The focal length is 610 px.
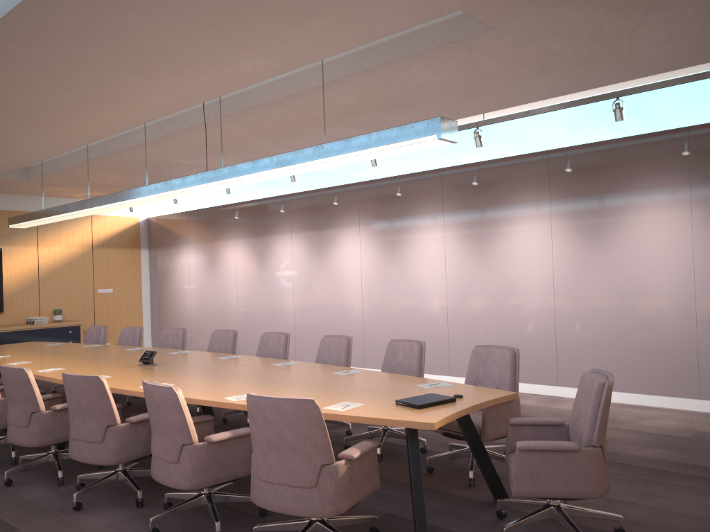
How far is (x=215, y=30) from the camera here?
3.74 m

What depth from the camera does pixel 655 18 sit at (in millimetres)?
3794

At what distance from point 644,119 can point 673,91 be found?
1.34 ft

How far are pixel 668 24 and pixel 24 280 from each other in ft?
37.9

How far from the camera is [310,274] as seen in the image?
10355mm

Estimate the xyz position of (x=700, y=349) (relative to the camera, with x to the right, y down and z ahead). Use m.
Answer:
(3.66, 0.88, 6.51)

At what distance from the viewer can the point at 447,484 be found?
4.56 m

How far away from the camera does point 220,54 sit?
4134 mm

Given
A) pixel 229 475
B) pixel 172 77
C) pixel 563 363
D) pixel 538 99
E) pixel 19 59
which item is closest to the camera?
pixel 229 475

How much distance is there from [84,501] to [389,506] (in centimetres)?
222

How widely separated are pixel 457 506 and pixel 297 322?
6684mm

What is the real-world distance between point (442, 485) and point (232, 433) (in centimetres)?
169

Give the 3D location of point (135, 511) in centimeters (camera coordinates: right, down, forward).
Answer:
(-151, 170, 424)

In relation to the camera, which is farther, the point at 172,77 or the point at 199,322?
the point at 199,322

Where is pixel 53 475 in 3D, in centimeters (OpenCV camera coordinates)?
(-251, 175, 513)

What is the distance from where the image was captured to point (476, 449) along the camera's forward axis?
4.13m

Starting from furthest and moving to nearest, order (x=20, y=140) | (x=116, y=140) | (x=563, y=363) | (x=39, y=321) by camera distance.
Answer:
(x=39, y=321)
(x=563, y=363)
(x=116, y=140)
(x=20, y=140)

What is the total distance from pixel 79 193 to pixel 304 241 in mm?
3774

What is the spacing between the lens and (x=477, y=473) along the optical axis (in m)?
4.79

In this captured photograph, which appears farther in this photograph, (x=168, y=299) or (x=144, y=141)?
(x=168, y=299)

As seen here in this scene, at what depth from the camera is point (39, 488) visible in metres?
4.80

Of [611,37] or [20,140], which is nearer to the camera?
[611,37]

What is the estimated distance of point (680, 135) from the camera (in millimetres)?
6616
